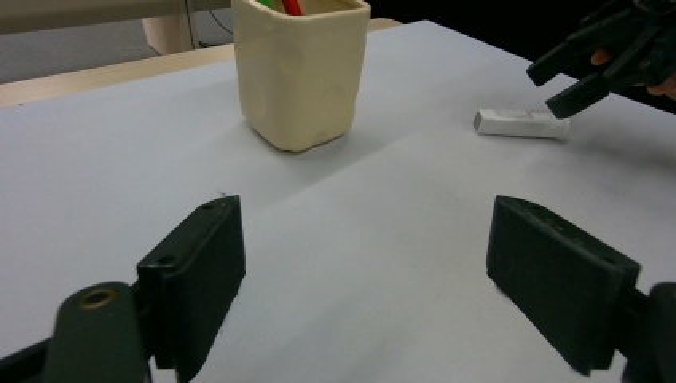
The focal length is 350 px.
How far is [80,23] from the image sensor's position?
1.303 m

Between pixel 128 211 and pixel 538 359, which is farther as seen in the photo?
pixel 128 211

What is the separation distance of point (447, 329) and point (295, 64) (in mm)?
190

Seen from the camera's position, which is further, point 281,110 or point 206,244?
point 281,110

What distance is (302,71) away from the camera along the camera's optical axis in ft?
0.776

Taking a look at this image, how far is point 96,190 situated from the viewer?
0.243 m

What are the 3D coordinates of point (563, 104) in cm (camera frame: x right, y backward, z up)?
(19.3, -29.4, 7.5)

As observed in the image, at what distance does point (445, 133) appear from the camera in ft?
1.147

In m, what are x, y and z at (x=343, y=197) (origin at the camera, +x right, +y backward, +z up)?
(0.004, -0.265, -0.004)

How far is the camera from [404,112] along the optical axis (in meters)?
0.372

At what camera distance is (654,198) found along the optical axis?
30.5 centimetres

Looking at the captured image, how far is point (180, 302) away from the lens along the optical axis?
2.57 inches

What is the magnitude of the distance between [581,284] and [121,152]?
307 mm

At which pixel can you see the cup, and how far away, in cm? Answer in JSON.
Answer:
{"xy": [300, 72], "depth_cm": 23.7}

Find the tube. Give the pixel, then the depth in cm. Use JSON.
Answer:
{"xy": [520, 123], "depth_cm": 34.1}

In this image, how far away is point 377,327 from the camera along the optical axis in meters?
0.191

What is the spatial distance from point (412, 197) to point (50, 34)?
8.367ft

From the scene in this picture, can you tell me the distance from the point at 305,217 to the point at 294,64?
10.5cm

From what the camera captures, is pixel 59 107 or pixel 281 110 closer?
pixel 281 110
